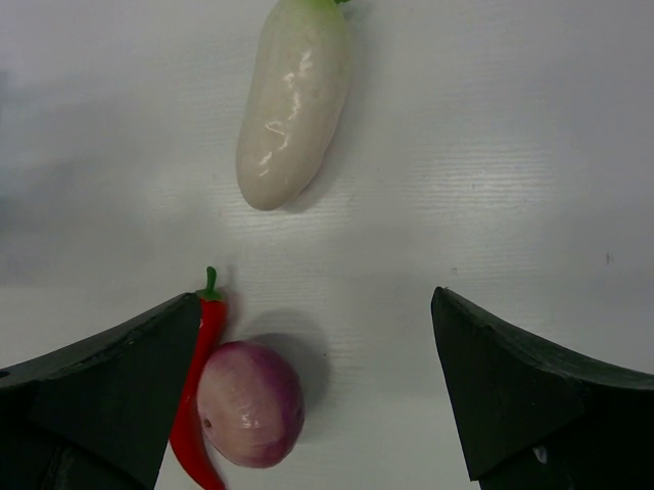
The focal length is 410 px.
[request] If the long red chili at (187,443) must leave the photo by the nearest side, which way does it travel, left or right?
[reply] left
[request] If the robot's leftward approach in the camera view was meant to end in line with the long red chili at (187,443), which error did it make, overshot or stopped short?
[reply] stopped short
